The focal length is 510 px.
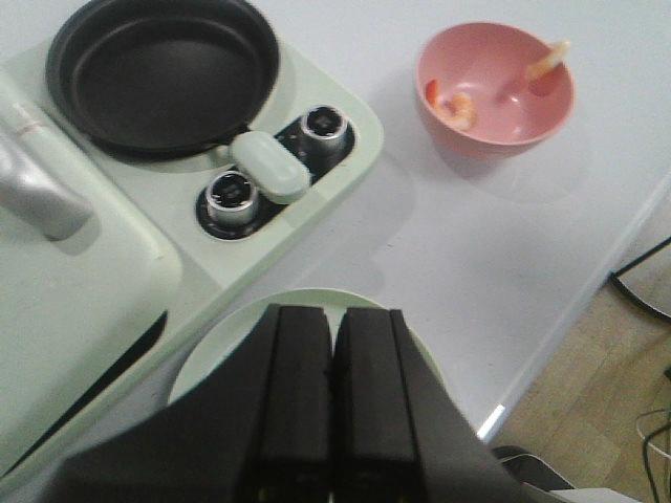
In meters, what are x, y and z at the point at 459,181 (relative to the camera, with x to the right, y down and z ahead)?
(0.108, -0.041, 0.452)

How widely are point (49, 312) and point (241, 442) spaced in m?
0.22

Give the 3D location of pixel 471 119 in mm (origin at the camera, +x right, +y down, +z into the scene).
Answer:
(123, -99, 470)

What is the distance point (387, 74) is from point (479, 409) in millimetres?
316

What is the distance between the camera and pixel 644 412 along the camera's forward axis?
1136 millimetres

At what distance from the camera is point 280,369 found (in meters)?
0.09

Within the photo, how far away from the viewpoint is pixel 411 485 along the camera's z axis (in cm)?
7.0

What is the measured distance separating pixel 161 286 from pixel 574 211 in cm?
34.8

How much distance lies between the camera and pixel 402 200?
0.44 metres

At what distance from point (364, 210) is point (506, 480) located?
367mm

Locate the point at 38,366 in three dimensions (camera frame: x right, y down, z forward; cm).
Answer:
(-14.1, 6.5, 24.6)

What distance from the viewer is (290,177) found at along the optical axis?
320 mm

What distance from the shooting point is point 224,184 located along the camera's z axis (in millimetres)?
338

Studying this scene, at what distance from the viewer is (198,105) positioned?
1.308ft

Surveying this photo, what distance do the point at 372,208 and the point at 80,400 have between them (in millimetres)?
253

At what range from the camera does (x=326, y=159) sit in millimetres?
377

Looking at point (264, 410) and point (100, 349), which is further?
point (100, 349)

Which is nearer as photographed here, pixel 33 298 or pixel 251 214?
pixel 33 298

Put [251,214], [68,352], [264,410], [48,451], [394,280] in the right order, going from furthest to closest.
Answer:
[394,280] > [251,214] > [48,451] > [68,352] > [264,410]

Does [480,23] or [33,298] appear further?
[480,23]

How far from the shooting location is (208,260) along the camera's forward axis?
1.097ft

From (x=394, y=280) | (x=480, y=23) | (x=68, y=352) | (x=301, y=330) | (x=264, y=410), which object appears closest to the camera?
(x=264, y=410)

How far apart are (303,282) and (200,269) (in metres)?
0.09
